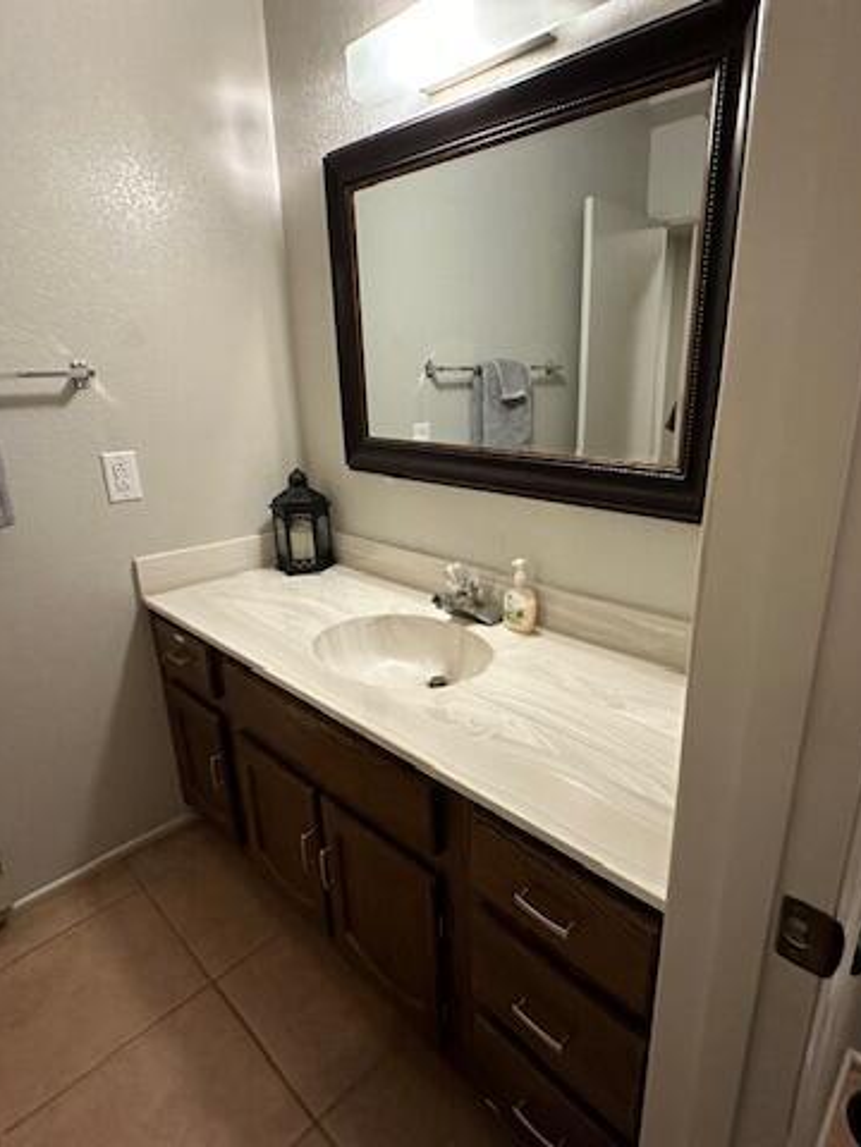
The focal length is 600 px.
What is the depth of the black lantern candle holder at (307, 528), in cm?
174.2
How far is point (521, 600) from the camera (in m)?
1.323
